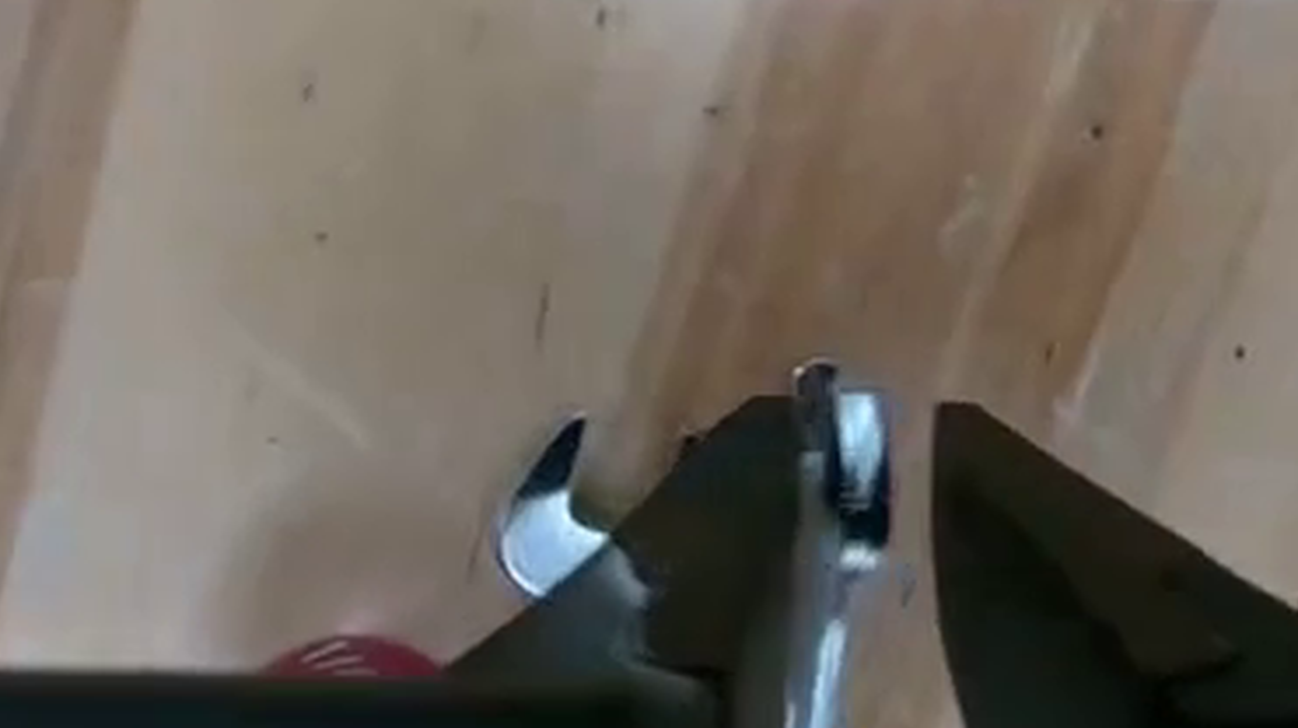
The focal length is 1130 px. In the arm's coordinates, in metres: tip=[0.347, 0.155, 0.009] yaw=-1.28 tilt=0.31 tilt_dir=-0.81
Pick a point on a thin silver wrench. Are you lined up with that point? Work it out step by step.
Thin silver wrench: pixel (827, 484)
Where the gripper would land: (853, 421)
Error right in the picture ≈ -0.003 m
Error up in the picture ≈ -0.006 m
Picture right, in the arm's axes = (cos(yaw), sin(yaw)) = (cos(-1.28), sin(-1.28)) = (0.287, -0.958)
Picture up, in the arm's axes = (-sin(yaw), cos(yaw)) = (0.958, 0.287)
Move = error right × picture right + error up × picture up = -0.003 × (0.287, -0.958) + (-0.006) × (0.958, 0.287) = (-0.007, 0.001) m
Target = tip + move = (0.347, 0.155) + (-0.007, 0.001) = (0.340, 0.156) m
Distance to move = √((-0.007)² + 0.001²) = 0.007 m
Lined up (within 0.02 m)? 0.007 < 0.02, so yes
